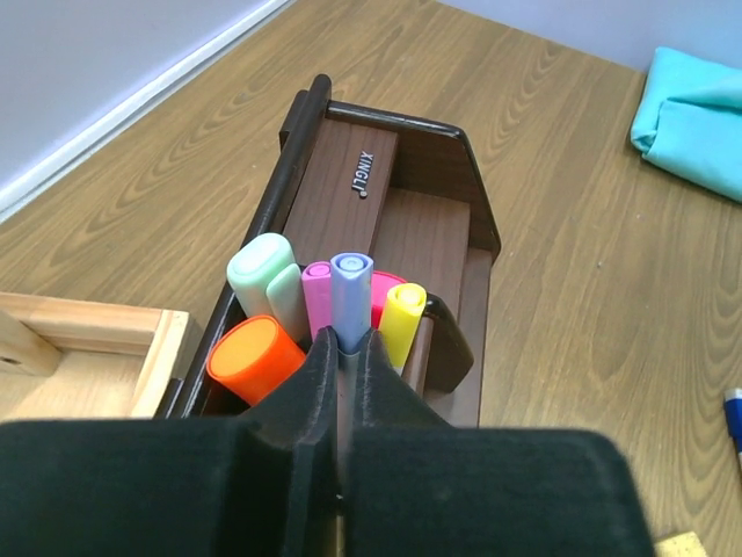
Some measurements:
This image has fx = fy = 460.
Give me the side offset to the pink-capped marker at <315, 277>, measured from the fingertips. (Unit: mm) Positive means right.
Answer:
-11
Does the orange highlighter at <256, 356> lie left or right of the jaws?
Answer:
left
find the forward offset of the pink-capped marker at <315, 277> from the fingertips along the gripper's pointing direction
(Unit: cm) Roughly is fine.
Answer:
1
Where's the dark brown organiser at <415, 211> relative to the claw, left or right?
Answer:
right
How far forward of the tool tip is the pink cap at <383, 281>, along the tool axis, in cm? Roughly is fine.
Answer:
2
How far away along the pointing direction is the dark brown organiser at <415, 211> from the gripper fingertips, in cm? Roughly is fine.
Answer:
12
